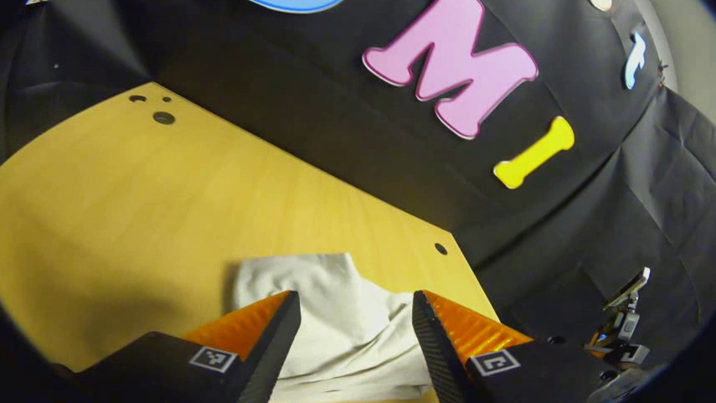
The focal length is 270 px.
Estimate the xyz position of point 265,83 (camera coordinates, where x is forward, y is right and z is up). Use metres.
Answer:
(0.479, -0.195, 0.272)

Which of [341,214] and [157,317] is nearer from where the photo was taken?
[157,317]

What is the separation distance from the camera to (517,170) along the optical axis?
2.192 ft

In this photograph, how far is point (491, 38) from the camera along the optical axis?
386 mm

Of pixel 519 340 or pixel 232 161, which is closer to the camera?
pixel 519 340

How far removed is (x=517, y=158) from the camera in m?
0.64

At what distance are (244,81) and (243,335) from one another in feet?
1.80

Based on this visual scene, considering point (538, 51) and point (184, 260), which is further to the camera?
point (538, 51)

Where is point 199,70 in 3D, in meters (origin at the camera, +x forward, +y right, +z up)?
(0.434, -0.343, 0.305)

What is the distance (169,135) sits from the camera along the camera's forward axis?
1.497 feet

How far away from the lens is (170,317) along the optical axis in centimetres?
22.8

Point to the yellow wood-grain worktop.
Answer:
[160,203]

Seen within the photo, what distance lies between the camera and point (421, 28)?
38.4cm

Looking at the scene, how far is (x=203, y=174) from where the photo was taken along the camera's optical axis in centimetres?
45.6

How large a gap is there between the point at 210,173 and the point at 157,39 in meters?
0.36

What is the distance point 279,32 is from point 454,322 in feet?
1.74

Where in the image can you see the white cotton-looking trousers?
[336,324]

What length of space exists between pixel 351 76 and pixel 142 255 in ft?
1.63

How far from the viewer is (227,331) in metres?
0.09
